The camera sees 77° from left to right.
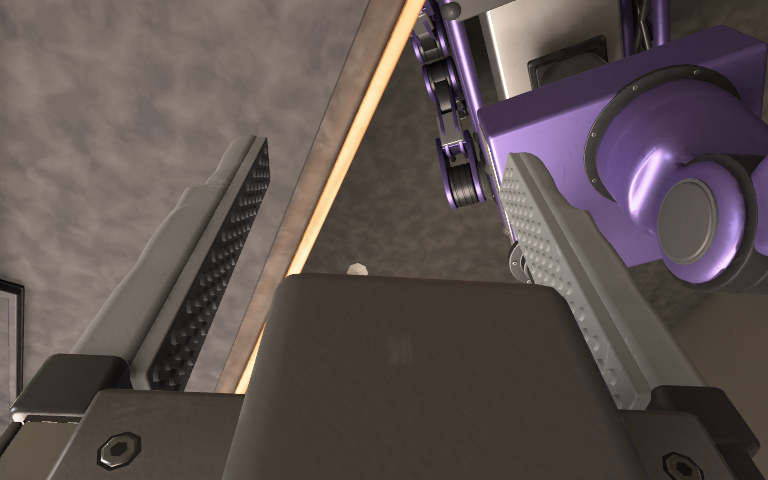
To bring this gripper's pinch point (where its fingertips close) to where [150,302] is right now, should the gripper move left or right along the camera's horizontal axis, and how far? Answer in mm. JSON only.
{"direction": "left", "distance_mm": 45}

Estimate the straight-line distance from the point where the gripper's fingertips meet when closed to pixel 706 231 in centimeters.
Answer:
30.0

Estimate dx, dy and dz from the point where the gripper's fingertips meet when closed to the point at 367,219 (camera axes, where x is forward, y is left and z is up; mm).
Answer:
(1415, 55, 42)

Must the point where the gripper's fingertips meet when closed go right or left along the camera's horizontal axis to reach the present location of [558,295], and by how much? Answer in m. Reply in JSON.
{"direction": "right", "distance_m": 0.017}

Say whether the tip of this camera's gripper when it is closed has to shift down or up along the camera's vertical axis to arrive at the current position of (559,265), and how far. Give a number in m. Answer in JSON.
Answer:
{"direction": "down", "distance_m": 0.031}

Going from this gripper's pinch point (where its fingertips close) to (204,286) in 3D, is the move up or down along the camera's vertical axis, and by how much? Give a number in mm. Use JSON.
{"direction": "down", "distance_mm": 35}

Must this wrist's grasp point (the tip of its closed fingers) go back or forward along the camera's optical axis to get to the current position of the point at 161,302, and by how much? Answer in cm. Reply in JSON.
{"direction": "back", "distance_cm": 7.6}

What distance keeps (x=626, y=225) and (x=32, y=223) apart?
0.815m

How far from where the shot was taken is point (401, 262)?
1690 mm

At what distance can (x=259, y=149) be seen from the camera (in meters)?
0.151

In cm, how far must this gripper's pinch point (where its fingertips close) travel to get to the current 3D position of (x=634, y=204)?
36.5

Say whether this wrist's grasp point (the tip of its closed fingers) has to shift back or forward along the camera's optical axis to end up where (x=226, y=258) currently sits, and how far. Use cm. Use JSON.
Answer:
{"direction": "back", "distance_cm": 4.7}

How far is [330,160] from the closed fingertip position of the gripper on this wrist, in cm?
50.3

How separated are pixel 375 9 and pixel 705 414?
1.818 feet

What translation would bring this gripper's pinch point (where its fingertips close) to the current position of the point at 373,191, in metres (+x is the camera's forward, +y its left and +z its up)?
(1.352, 0.034, 0.128)

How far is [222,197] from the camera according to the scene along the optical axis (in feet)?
0.410

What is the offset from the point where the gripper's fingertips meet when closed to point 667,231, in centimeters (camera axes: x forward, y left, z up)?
(22.9, -23.2, -1.8)

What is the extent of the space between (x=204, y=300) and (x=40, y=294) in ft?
2.843

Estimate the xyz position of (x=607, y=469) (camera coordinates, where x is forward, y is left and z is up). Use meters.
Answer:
(0.035, -0.016, -0.016)

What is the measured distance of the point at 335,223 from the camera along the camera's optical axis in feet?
5.219
